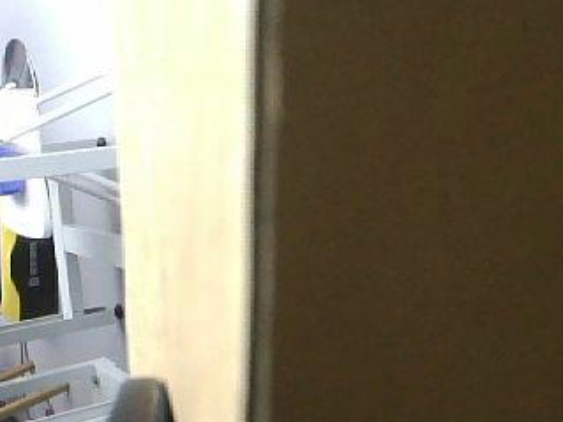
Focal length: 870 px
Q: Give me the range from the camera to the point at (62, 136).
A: about 2.76 m
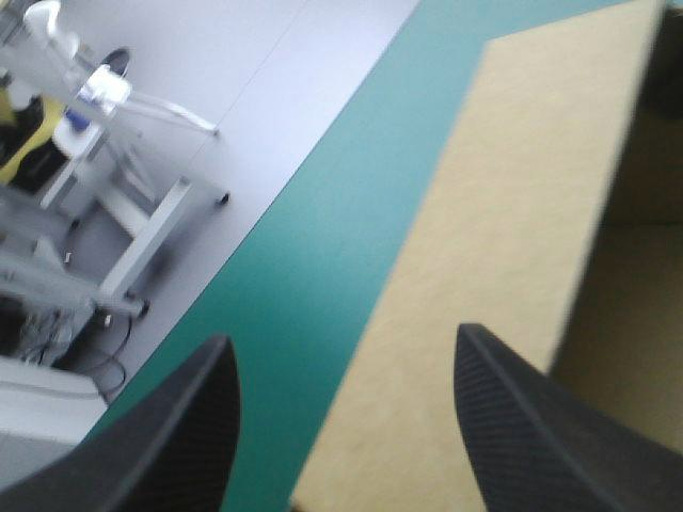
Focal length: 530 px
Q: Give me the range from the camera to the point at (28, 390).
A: about 1.68 m
